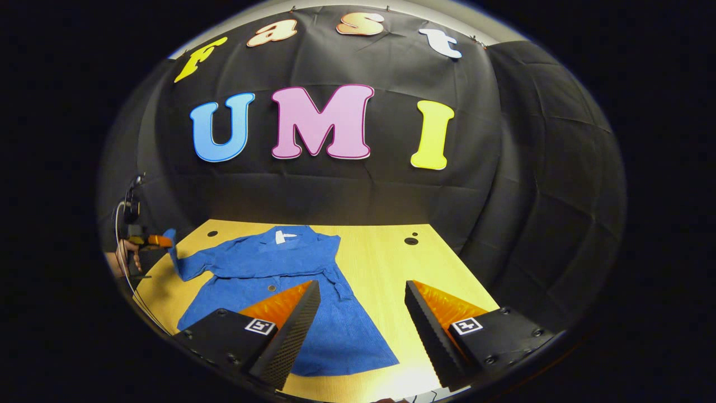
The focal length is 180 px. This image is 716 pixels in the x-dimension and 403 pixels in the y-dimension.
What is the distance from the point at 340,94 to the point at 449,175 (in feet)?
1.864

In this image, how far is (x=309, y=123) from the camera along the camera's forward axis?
55.1cm

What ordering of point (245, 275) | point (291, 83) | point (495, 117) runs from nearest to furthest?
point (245, 275), point (291, 83), point (495, 117)

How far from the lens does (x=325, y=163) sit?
63.0 centimetres

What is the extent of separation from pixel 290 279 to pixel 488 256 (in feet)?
2.965

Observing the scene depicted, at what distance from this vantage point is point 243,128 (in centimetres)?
52.7

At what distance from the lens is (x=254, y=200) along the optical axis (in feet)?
2.209

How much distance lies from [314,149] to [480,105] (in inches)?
30.92

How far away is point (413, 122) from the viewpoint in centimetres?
58.5

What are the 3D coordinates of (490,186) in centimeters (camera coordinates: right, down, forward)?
(66.8, -11.3, 72.4)

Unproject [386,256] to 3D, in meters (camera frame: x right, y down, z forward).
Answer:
(0.089, 0.187, 0.563)

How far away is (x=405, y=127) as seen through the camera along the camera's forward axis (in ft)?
1.942

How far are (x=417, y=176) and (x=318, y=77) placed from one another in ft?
1.914

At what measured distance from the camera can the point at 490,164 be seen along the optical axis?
0.678 metres

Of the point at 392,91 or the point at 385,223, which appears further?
the point at 385,223

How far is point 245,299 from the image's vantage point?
31.3cm

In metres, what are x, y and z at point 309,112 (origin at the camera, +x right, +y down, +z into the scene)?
(-0.173, -0.372, 0.533)

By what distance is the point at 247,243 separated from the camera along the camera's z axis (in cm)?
55.9

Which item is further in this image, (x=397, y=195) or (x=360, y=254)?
(x=397, y=195)

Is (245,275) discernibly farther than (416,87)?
No

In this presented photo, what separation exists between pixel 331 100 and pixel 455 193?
2.202 feet

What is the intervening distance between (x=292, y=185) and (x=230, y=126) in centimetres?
40.4

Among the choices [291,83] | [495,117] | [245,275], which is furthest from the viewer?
[495,117]
